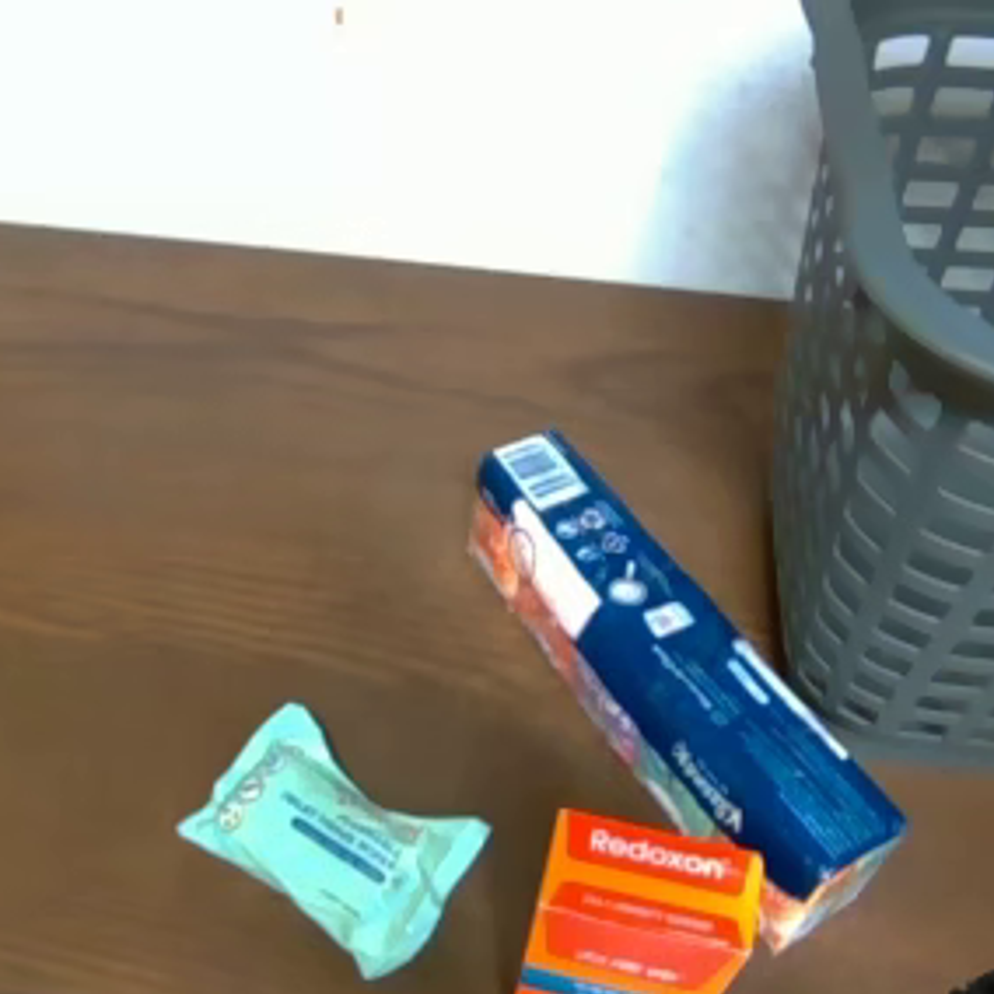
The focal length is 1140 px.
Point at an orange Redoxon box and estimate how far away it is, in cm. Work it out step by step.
Pixel: (649, 901)
Edge pixels: (536, 922), (737, 970)
Apparent span = √((737 − 536)² + (970 − 922)²) = 207 px
True span ≈ 6.6 cm
Depth = focal length × true span / apparent span = 1140 × 6.6 / 207 = 36.3 cm
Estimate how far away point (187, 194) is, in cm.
79.0
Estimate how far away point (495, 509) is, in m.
0.580
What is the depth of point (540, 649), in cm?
58.8
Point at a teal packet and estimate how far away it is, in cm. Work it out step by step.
Pixel: (369, 866)
Edge pixels: (238, 754), (439, 911)
Apparent span = √((439 − 238)² + (911 − 754)²) = 255 px
True span ≈ 11.8 cm
Depth = focal length × true span / apparent span = 1140 × 11.8 / 255 = 52.8 cm
